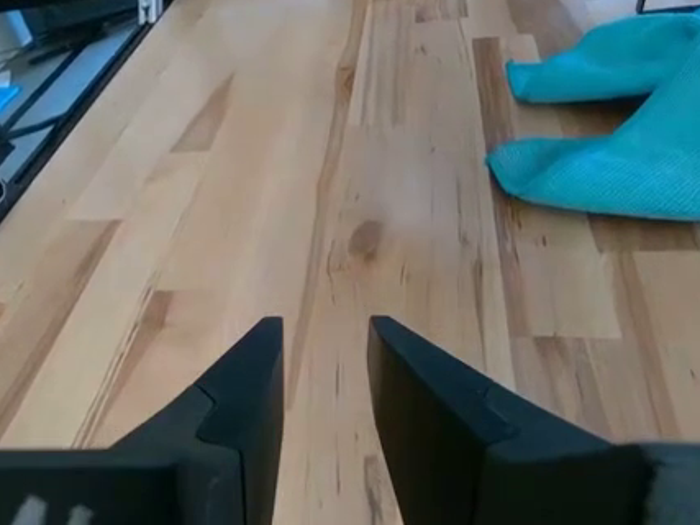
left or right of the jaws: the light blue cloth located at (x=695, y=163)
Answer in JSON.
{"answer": "right"}
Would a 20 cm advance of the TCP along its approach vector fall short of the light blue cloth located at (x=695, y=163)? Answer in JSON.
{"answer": false}
